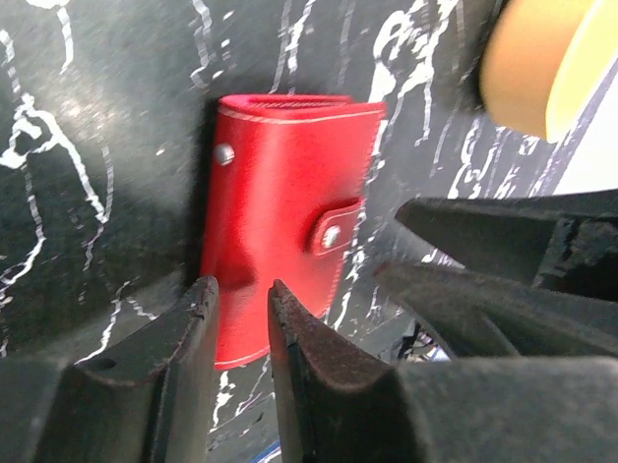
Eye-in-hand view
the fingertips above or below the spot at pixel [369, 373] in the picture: above
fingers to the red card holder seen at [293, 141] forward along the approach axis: 0.03 m
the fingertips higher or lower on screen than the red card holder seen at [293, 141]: lower
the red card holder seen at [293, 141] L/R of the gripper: right
